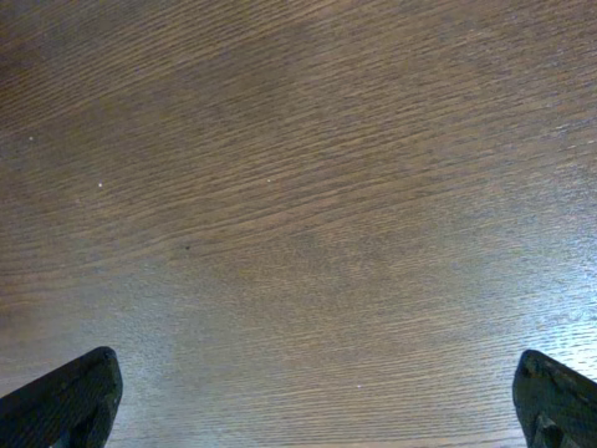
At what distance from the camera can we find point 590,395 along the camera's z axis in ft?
0.226

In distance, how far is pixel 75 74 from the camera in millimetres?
240

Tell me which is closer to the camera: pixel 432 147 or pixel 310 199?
pixel 432 147

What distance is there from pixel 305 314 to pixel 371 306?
1.55 inches

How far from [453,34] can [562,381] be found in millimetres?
166

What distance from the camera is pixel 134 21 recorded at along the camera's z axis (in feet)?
0.734

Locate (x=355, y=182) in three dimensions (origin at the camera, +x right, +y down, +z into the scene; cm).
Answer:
(3.0, -2.2, 21.4)

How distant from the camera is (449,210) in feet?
0.673

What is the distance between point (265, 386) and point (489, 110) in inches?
8.10

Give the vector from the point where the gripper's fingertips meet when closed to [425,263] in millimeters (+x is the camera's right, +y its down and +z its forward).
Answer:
(65, -13, 120)

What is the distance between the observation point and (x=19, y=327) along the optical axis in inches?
11.75

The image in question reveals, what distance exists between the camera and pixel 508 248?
20.2 cm

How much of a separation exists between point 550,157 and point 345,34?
11.7 cm

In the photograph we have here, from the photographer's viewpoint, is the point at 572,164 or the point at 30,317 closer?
the point at 572,164

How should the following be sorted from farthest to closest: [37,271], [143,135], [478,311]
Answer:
[37,271] → [143,135] → [478,311]

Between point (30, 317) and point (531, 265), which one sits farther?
point (30, 317)

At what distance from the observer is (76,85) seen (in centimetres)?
24.2

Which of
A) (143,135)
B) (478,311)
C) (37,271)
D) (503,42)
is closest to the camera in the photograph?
(503,42)

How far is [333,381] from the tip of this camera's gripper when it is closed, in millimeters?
163

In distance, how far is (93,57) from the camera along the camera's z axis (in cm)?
23.5

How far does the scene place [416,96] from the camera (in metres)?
0.197

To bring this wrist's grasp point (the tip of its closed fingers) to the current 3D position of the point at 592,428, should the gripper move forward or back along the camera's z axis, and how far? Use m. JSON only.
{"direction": "back", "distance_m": 0.028}

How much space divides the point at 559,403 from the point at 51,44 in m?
0.290

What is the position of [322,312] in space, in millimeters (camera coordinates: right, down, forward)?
(14, 52, 236)

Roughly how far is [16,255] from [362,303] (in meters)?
0.238

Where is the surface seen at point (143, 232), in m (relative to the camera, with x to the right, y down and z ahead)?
(-0.095, 0.005, 0.253)

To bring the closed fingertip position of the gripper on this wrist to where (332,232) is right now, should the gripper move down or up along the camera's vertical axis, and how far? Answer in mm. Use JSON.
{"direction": "up", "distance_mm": 30}
